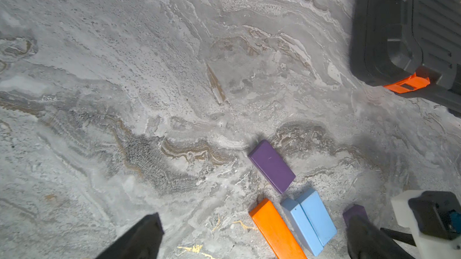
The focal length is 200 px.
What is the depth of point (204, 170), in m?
0.233
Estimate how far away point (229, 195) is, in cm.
23.7
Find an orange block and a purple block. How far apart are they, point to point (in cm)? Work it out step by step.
Orange block: pixel (267, 218), depth ≈ 23.3 cm
Purple block: pixel (265, 158), depth ≈ 24.2 cm
Offset in the image plane ≈ 6.5 cm
Depth offset = 24.2 - 23.3 = 0.9 cm
Total distance = √(offset in the image plane² + depth offset²) = √(6.5² + 0.9²) = 6.6 cm
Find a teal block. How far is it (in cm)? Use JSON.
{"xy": [292, 209], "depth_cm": 23.1}
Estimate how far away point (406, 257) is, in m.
0.066
